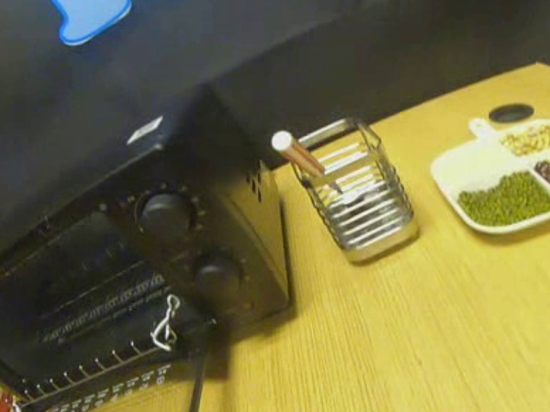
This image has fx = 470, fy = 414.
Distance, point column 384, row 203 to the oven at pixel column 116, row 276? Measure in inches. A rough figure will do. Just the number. 12
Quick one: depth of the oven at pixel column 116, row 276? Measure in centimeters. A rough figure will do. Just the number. 49
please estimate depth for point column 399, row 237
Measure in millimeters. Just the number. 366
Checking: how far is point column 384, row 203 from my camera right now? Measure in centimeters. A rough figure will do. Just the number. 37
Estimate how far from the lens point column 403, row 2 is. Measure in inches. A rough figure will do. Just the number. 22
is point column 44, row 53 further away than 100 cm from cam No
